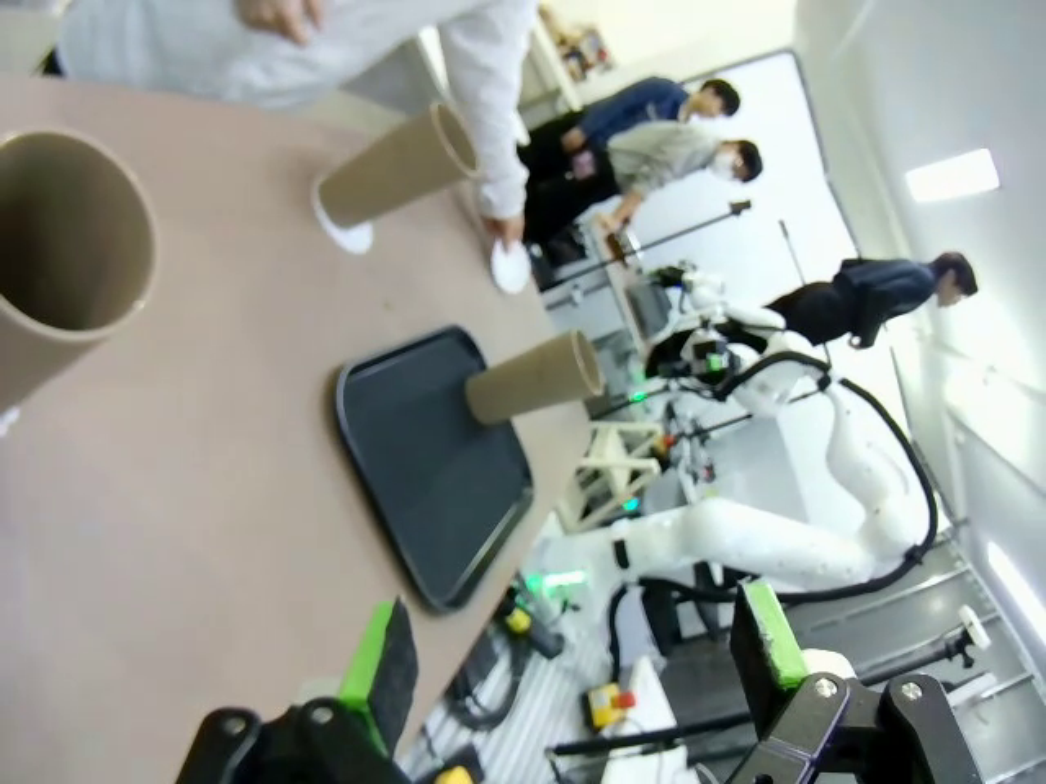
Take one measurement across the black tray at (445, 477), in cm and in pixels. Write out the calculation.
True span ≈ 26.1 cm
Opposite edges: (392, 350), (486, 567)
Apparent span = √((486 - 392)² + (567 - 350)²) = 236 px
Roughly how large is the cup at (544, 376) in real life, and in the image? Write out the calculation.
True span ≈ 17.0 cm
Opposite edges: (467, 402), (596, 359)
Apparent span = √((596 - 467)² + (402 - 359)²) = 136 px
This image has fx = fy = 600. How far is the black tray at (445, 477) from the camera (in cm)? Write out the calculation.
Depth = focal length · true span / apparent span = 600 · 26.1 / 236 = 66.4 cm
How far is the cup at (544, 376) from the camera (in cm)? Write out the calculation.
Depth = focal length · true span / apparent span = 600 · 17.0 / 136 = 75.0 cm
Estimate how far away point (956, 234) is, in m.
2.37
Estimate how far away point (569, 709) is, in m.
1.03
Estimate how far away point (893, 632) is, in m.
3.18
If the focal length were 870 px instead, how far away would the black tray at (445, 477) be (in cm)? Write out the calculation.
Depth = focal length · true span / apparent span = 870 · 26.1 / 236 = 96.2 cm
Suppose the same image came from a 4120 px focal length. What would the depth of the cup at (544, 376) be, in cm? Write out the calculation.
Depth = focal length · true span / apparent span = 4120 · 17.0 / 136 = 515.0 cm
